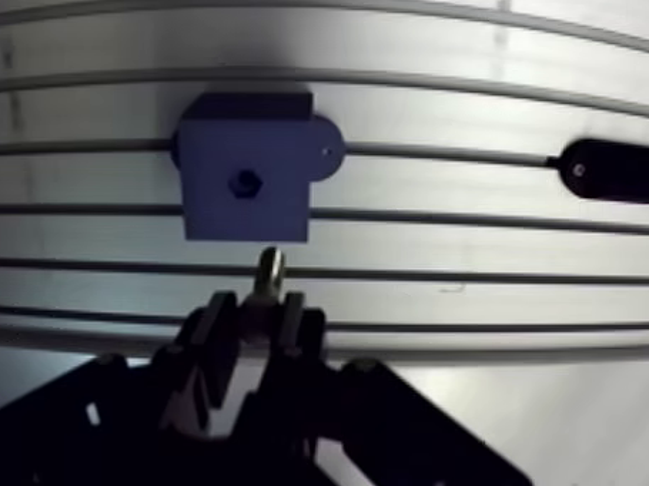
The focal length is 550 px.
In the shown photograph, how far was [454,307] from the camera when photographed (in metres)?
0.43

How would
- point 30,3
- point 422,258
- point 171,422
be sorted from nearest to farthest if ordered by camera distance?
1. point 171,422
2. point 30,3
3. point 422,258

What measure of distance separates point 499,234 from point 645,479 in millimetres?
421

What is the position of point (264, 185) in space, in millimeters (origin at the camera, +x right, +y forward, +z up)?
(-34, 308, 32)

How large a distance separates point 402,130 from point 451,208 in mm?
70

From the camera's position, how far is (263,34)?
334 mm

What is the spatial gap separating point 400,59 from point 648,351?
0.36m

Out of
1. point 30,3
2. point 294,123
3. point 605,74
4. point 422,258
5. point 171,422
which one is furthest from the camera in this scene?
point 422,258

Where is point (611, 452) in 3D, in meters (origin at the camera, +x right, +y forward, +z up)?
(0.316, 0.514, -0.233)

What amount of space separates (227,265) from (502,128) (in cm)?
22.9

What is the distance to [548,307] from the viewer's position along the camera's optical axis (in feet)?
1.43

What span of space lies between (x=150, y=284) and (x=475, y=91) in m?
0.28

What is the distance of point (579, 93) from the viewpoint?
35.5 cm

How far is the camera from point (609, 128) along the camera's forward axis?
0.36 meters

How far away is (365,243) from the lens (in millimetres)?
405

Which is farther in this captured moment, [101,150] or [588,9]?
[101,150]

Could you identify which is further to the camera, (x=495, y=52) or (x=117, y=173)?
(x=117, y=173)

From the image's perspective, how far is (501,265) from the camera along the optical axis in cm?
41.4

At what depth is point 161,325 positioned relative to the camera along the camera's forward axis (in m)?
0.44

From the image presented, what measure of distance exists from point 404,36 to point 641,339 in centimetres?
36.0

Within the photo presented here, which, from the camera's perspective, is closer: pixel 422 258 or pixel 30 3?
pixel 30 3

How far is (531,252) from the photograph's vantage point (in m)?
0.41

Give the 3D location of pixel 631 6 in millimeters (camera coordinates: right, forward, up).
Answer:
(213, 315, 170)
